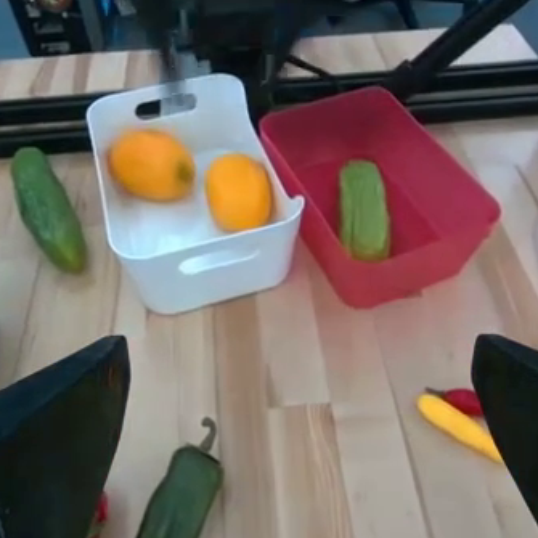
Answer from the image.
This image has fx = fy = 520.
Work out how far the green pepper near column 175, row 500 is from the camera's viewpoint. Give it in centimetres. 29.6
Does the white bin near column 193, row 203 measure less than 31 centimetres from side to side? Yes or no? yes
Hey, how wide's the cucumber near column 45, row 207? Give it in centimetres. 4.3
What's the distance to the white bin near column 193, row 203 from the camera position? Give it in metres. 0.476
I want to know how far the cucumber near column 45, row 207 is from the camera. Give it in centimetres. 43.8
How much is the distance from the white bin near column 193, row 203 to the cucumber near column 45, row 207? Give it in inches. 5.0
